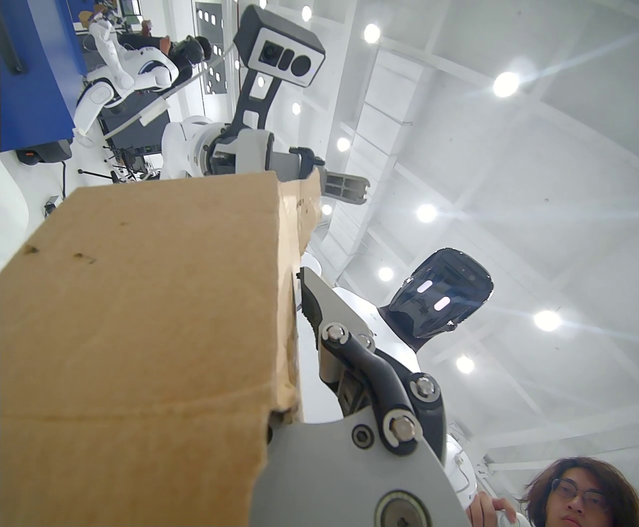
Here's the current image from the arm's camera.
Depth of the surface at (404,142) from the viewer? Round it.
5.2 meters.
I need to know which of the surface at (219,140) and the surface at (465,382) is farther from the camera.
The surface at (465,382).
Relative to the surface at (279,75), how far back does the surface at (319,84) sit? Round it.
5.6 meters.
Depth of the surface at (493,359) from the viewer? Round it.
5.2 meters.
What's the distance to the surface at (467,27) from the camera position? Round it.
3.5 meters.
How much distance lies between the surface at (493,359) and the surface at (404,142), point to point? Round it.
5.3 meters.
